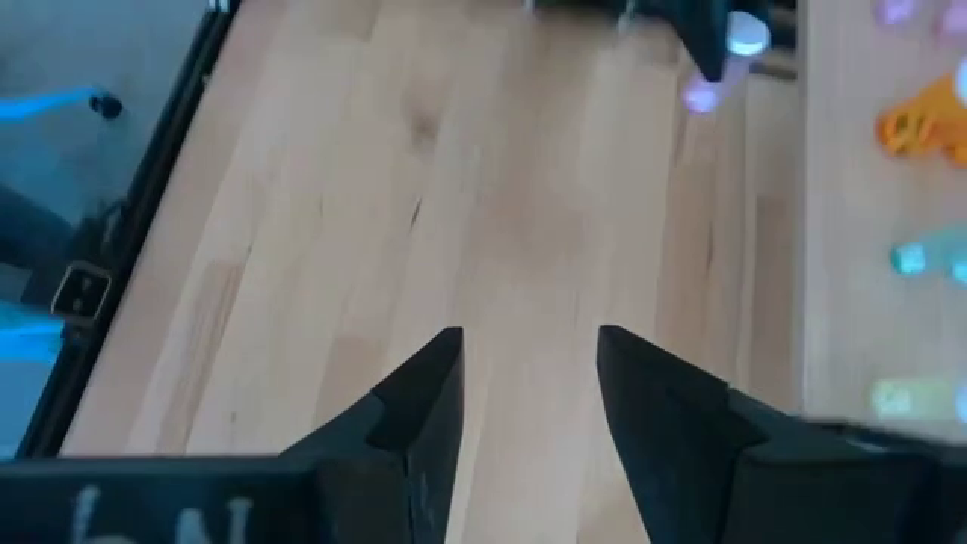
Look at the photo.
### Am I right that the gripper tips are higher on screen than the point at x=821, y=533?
yes

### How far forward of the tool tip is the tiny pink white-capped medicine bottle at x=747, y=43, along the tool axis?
21.4 cm

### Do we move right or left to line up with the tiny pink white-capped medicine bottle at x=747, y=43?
right

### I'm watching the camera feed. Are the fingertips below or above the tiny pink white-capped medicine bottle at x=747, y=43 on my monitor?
below

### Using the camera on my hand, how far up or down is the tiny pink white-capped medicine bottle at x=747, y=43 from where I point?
up by 8.1 cm

